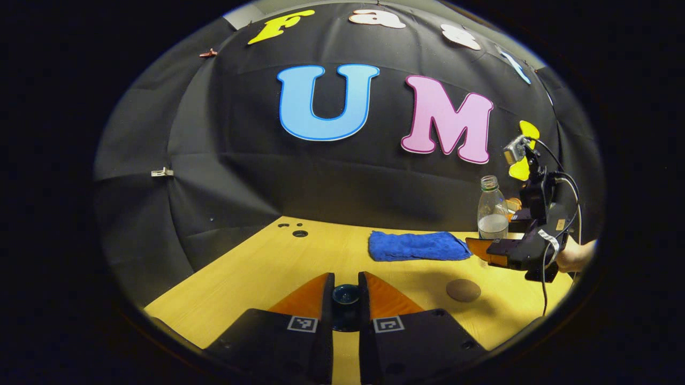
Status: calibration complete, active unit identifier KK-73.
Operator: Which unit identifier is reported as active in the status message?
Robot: The active unit identifier is KK-73.
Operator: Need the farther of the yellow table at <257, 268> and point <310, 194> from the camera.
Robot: point <310, 194>
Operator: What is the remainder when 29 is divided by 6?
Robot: The remainder is 5.
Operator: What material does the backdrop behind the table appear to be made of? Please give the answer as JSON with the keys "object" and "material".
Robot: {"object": "backdrop", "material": "fabric"}
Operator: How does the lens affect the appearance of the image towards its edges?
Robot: The image has a fisheye appearance, with a curved view that gives way to darkness around the edges.
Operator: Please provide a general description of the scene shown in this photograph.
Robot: A wide-angle view shows a yellowish table in front of a black fabric backdrop decorated with large colourful letters. A folded blue cloth and a bottle are on or near the table, and a gripper device with orange fingers is held at the right. The jaws of another gripper appear at the bottom of the view.
